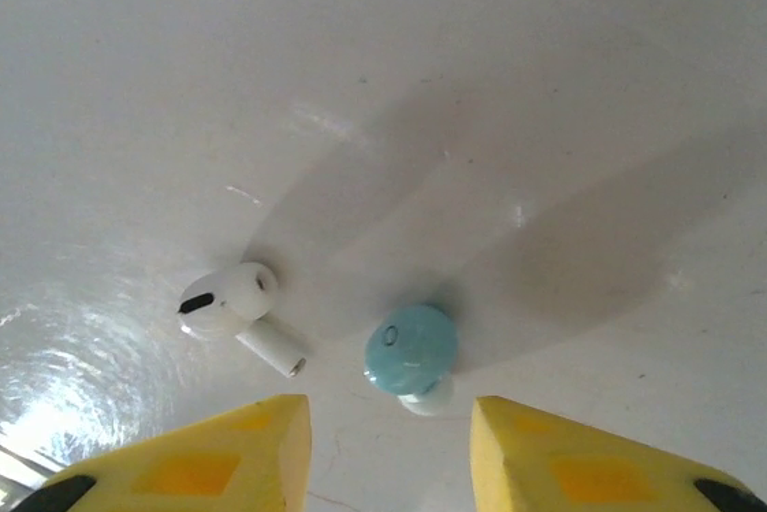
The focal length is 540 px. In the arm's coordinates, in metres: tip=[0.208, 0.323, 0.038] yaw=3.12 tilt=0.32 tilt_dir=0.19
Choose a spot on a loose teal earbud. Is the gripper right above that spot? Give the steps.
Loose teal earbud: at (410, 348)
Going straight down, the gripper lands at: (414, 361)
Offset right in the image ≈ -0.001 m
Offset up in the image ≈ 0.002 m
Image right, in the arm's axes = (cos(yaw), sin(yaw)) = (cos(3.12), sin(3.12)) = (-1.000, 0.022)
Image up, in the arm's axes = (-sin(yaw), cos(yaw)) = (-0.022, -1.000)
Move = offset right × image right + offset up × image up = -0.001 × (-1.000, 0.022) + 0.002 × (-0.022, -1.000) = (0.001, -0.002) m
Goal = tip + move = (0.208, 0.323) + (0.001, -0.002) = (0.209, 0.321) m
Distance to move = √(0.001² + (-0.002)²) = 0.002 m
Lined up (within 0.02 m)? 0.002 < 0.02, so yes
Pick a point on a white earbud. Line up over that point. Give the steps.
White earbud: at (229, 297)
Going straight down, the gripper lands at: (414, 361)
Offset right in the image ≈ -0.042 m
Offset up in the image ≈ 0.005 m
Image right, in the arm's axes = (cos(yaw), sin(yaw)) = (cos(3.12), sin(3.12)) = (-1.000, 0.022)
Image up, in the arm's axes = (-sin(yaw), cos(yaw)) = (-0.022, -1.000)
Move = offset right × image right + offset up × image up = -0.042 × (-1.000, 0.022) + 0.005 × (-0.022, -1.000) = (0.042, -0.006) m
Goal = tip + move = (0.208, 0.323) + (0.042, -0.006) = (0.250, 0.317) m
Distance to move = √(0.042² + (-0.006)²) = 0.042 m
Lined up to begin with (within 0.02 m)? 0.042 ≥ 0.02, so no
